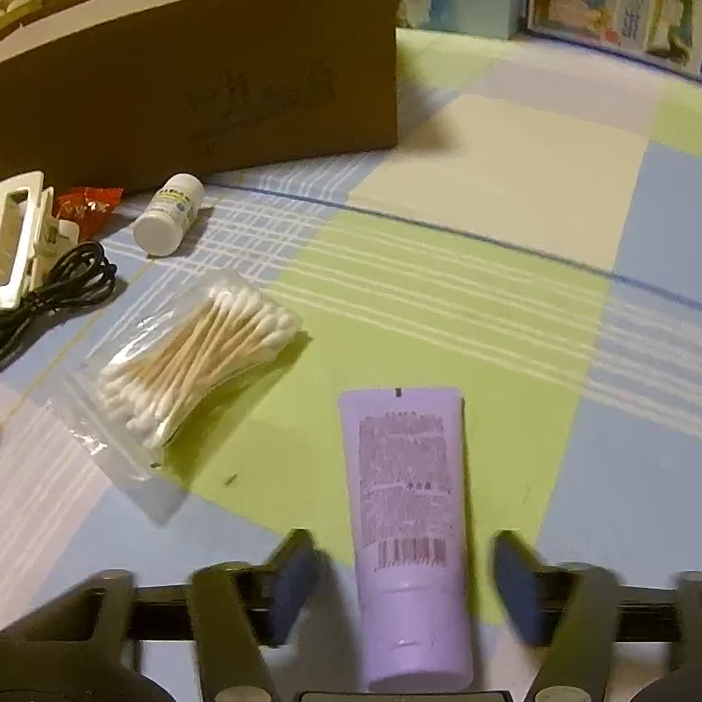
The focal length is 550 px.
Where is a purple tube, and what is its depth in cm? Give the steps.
Location: (410, 513)
Opposite edges: (353, 543), (466, 537)
Span in the image = sqrt((466 - 353)**2 + (543 - 537)**2) = 113 px
Real span ~ 2.9 cm
Distance from the camera = focal length * real span / span in the image = 550 * 2.9 / 113 = 14.1 cm
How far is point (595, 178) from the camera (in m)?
0.295
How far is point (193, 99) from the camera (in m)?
0.259
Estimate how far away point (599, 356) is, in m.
0.217
